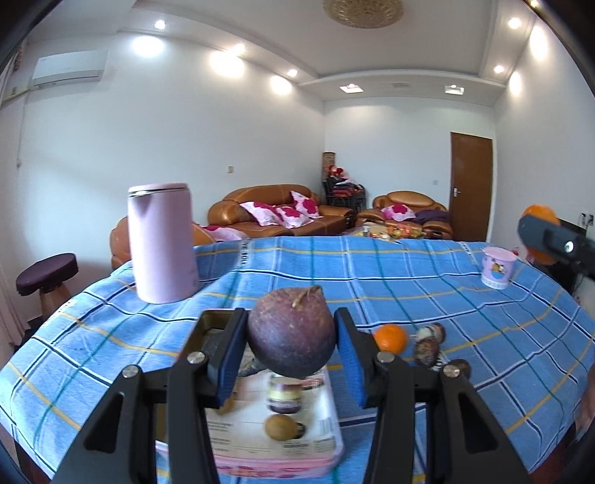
Which is at a greater distance from the camera, the door at (x=471, y=186) or the small mandarin at (x=389, y=337)? The door.
Of the blue checked cloth at (x=409, y=269) and the pink kettle at (x=162, y=243), is the latter farther from the camera? No.
How far from the dark purple passion fruit at (x=291, y=333) is the pink kettle at (x=162, y=243)? 13.4 inches.
For the log: distance between the small mandarin at (x=389, y=337) and the door at (x=471, y=186)? 174.7 inches.
Looking at this photo, would you say the spot at pixel (x=139, y=285) is nearer to the camera than the dark purple passion fruit at (x=291, y=333)? No.
